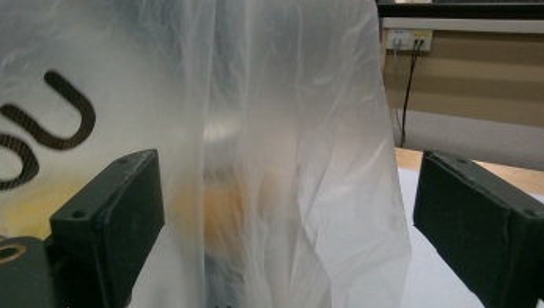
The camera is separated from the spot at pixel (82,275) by 0.06 m.
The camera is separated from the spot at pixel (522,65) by 1.23 m.
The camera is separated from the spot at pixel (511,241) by 0.07 m.
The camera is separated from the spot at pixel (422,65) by 1.43 m.
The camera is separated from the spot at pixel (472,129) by 1.43 m.
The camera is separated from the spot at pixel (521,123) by 1.32 m.
